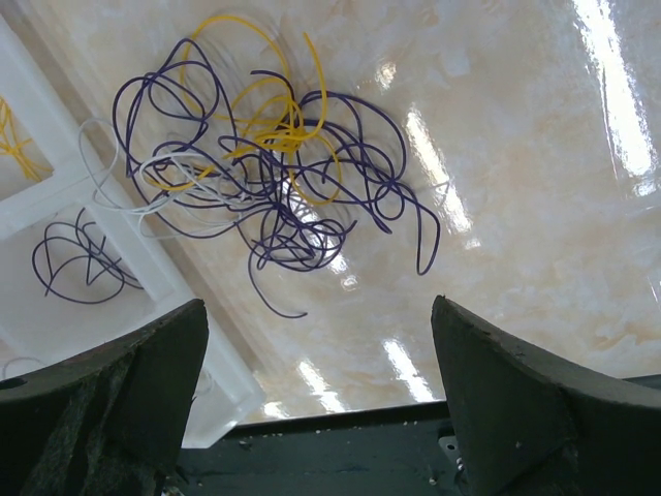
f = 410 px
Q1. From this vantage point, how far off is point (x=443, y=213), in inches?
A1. roughly 10.2 inches

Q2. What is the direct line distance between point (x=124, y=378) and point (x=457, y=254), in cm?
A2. roughly 22.7 centimeters

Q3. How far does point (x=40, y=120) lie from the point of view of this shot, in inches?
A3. roughly 10.7 inches

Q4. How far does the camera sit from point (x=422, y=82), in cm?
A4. roughly 22.3 centimeters

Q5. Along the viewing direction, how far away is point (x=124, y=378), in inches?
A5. roughly 3.4 inches

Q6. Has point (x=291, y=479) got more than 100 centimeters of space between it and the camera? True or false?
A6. false

